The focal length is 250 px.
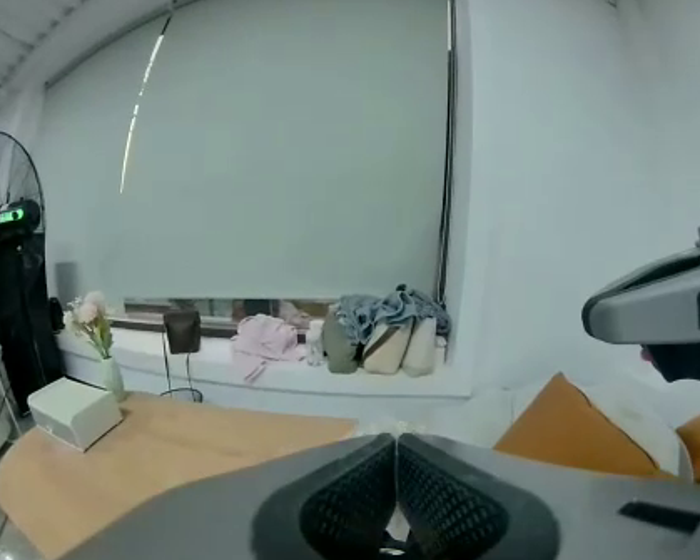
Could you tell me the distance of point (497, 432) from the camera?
67.6 centimetres

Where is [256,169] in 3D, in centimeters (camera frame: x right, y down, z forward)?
(-44.2, -51.6, 114.9)

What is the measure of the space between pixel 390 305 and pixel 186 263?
1047 mm

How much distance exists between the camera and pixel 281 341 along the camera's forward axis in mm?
1118

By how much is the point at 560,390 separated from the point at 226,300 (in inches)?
56.56

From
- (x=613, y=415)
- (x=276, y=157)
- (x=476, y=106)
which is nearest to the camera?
(x=613, y=415)

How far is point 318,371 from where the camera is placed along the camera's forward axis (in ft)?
3.162

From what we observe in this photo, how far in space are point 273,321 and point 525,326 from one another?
1.106 meters

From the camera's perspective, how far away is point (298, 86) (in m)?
1.087

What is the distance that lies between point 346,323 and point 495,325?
579 millimetres

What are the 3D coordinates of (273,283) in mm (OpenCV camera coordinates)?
(-365, 12, 1202)

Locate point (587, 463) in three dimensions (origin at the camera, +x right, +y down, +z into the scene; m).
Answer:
(0.490, 0.380, 0.301)

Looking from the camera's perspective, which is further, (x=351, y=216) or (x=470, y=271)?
(x=351, y=216)

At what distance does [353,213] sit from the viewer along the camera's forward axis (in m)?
1.135

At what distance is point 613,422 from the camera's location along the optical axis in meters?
0.332

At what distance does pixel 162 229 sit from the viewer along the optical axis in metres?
1.221

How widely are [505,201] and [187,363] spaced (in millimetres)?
1464

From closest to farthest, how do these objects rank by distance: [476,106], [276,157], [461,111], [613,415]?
[613,415] < [476,106] < [461,111] < [276,157]

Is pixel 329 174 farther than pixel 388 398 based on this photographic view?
Yes

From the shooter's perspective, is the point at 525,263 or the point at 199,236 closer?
the point at 525,263

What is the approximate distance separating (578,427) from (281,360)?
41.79 inches

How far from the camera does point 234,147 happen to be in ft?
3.761

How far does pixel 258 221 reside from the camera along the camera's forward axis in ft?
3.847
